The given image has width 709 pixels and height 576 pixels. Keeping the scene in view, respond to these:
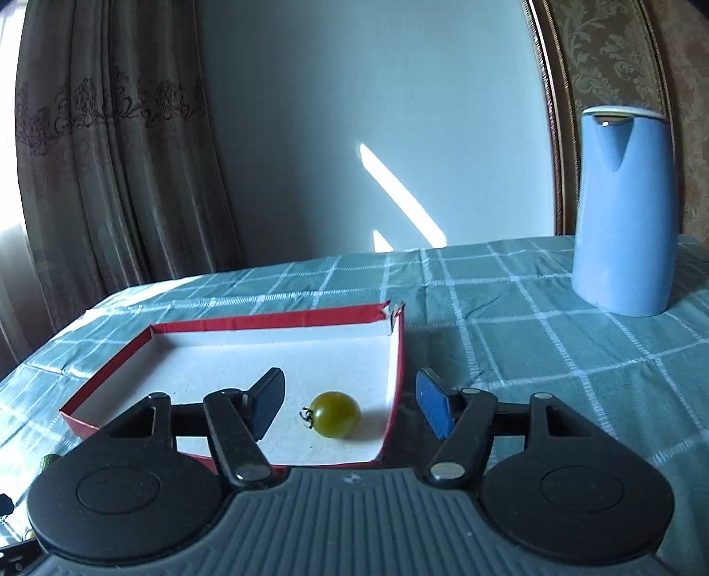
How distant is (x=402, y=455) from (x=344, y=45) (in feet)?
3.774

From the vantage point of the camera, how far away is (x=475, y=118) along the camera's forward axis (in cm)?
82.1

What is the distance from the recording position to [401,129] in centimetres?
93.2

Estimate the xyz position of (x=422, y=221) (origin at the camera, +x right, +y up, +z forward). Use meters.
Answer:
(0.231, 0.239, 1.038)

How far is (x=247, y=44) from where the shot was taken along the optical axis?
3.178ft

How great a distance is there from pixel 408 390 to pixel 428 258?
326mm

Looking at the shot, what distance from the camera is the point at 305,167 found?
44.03 inches

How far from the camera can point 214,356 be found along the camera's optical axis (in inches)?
13.70

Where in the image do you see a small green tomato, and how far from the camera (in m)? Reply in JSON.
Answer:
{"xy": [335, 414], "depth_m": 0.206}

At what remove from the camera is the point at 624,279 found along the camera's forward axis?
0.894 feet

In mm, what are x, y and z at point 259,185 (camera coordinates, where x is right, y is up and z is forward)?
(-362, 431, 1218)

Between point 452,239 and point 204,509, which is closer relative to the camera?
point 204,509

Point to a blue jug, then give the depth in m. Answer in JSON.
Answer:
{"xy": [625, 208], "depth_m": 0.250}

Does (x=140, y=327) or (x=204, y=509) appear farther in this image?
(x=140, y=327)

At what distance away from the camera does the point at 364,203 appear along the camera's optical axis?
109.5 cm

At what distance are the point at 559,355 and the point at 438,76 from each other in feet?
2.961

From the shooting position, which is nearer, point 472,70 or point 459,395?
point 459,395

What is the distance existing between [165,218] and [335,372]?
39.99 inches

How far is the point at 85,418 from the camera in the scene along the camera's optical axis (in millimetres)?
246
